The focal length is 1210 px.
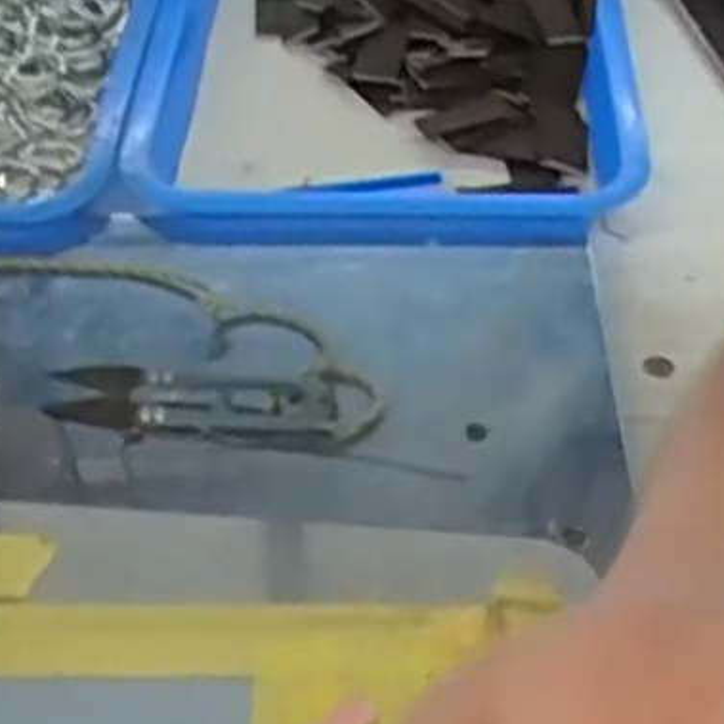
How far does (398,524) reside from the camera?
1.298ft

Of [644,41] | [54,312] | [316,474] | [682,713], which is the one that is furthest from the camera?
[644,41]

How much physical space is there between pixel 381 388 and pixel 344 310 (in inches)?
1.67

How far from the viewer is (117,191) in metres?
0.516

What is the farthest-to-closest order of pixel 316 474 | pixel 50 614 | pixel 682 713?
pixel 316 474 > pixel 50 614 > pixel 682 713

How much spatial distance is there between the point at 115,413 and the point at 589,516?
169 millimetres

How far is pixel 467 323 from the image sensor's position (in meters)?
0.464

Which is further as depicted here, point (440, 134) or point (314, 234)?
point (440, 134)

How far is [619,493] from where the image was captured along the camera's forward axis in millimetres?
403

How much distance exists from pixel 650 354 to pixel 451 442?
10.2 centimetres

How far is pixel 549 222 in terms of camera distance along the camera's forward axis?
1.641ft

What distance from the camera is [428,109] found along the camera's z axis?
1.891 feet

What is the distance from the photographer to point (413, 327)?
46.2 cm

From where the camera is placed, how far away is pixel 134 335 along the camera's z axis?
0.470 meters

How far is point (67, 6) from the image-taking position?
624 millimetres

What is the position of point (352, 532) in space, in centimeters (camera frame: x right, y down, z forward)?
(-0.3, 5.6, 39.5)

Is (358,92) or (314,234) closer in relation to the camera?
(314,234)

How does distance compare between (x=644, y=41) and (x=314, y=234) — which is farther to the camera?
(x=644, y=41)

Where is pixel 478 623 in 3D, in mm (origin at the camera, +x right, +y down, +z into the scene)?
(36, 80, 363)

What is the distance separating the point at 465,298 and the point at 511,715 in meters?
0.355

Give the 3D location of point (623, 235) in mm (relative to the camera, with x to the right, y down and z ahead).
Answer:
(113, -54, 527)

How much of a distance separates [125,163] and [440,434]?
7.56 inches

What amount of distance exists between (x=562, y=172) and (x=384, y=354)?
14.8cm
